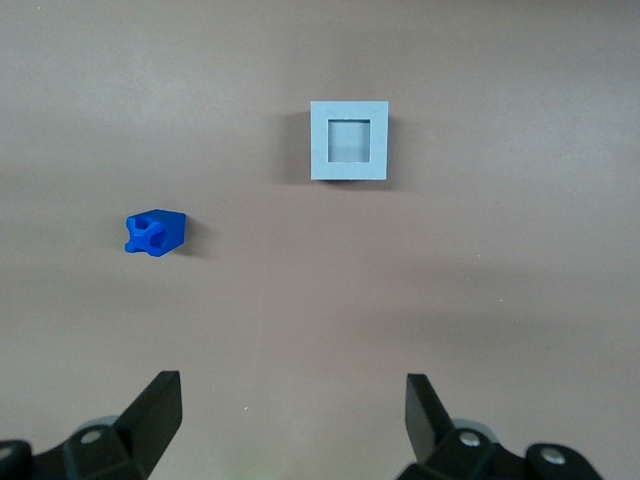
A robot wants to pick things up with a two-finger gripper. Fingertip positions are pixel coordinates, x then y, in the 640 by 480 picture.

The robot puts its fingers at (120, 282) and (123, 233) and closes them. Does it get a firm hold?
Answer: No

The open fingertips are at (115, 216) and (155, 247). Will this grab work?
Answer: No

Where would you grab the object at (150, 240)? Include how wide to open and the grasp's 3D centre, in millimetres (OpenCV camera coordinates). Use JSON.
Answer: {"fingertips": [[151, 264], [153, 200]], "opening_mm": 85, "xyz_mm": [-221, -10, 495]}

